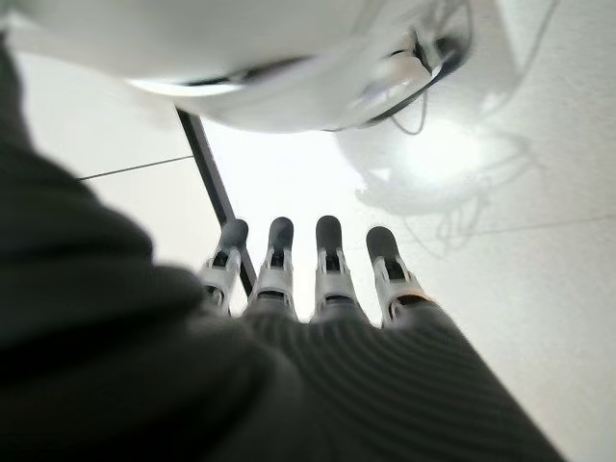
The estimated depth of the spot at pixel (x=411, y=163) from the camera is 52 centimetres.
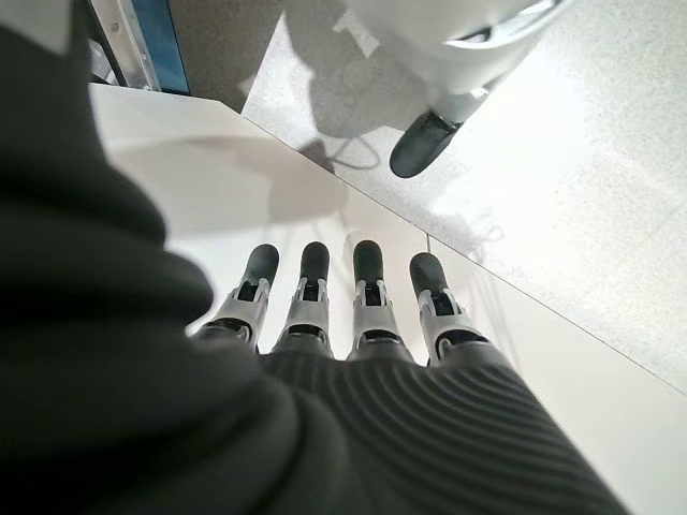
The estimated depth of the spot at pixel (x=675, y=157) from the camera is 44 centimetres.
